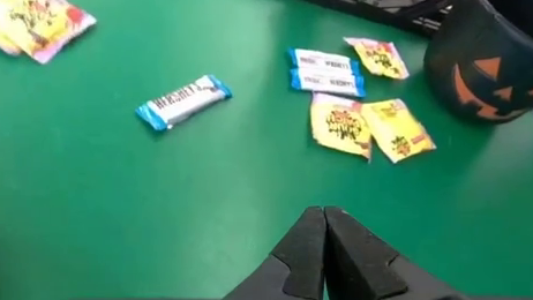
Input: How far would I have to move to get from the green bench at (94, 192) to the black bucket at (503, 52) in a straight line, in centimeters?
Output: 40.9 centimeters
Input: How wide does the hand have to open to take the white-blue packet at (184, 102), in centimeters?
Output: 3.1 centimeters
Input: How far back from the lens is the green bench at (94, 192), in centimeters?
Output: 29.6 centimeters
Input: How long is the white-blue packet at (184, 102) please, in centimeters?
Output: 9.0 centimeters
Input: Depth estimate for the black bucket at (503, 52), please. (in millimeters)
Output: 382 millimeters
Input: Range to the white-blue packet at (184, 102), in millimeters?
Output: 358 millimeters
